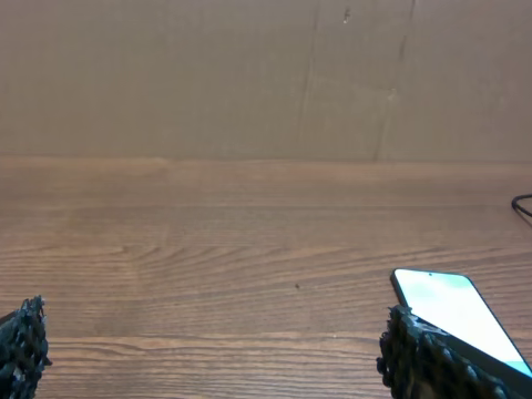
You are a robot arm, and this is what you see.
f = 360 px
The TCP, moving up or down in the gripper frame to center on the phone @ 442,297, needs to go 15 cm down.
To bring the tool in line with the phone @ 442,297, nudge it right.
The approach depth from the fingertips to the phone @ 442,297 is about 19 cm.
